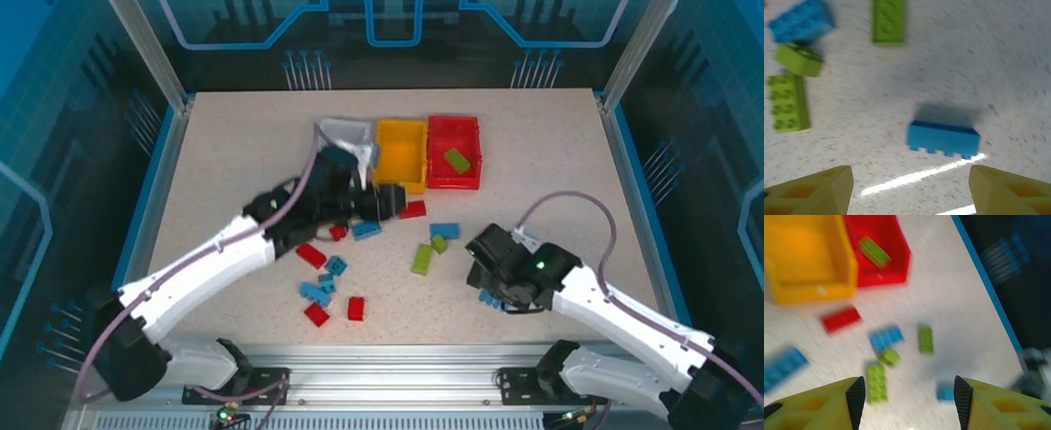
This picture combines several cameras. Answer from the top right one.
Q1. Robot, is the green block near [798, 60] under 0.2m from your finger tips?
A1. yes

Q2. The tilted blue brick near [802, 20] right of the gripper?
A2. no

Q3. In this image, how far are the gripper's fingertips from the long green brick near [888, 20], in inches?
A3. 5.8in

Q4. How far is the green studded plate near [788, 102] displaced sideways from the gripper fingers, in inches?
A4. left 5.2in

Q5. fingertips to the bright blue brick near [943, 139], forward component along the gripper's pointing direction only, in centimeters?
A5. 5.7cm

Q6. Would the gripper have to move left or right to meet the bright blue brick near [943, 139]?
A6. right

